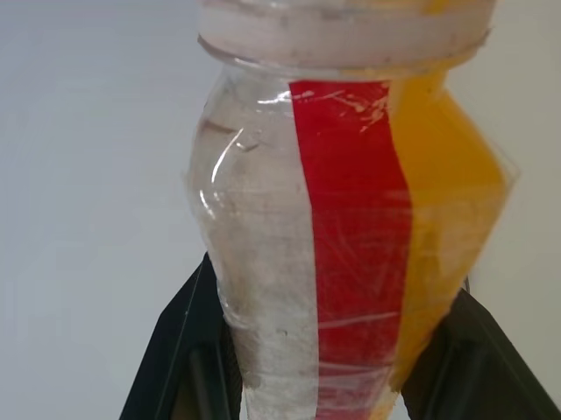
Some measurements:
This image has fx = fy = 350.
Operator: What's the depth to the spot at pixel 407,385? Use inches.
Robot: Roughly 3 inches from the viewpoint.
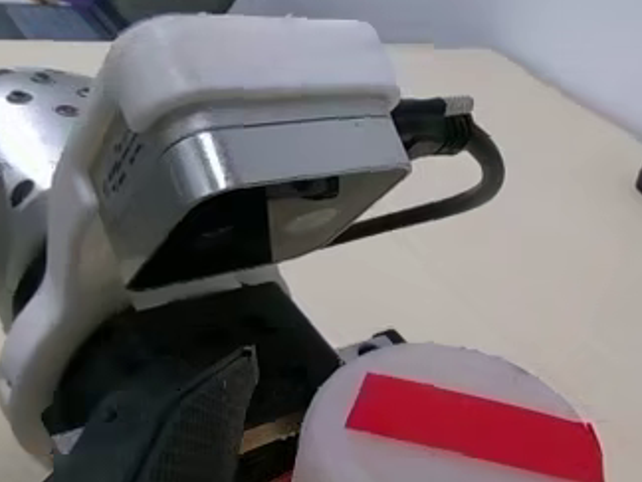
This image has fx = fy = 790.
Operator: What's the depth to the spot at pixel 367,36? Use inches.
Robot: Roughly 6 inches from the viewpoint.
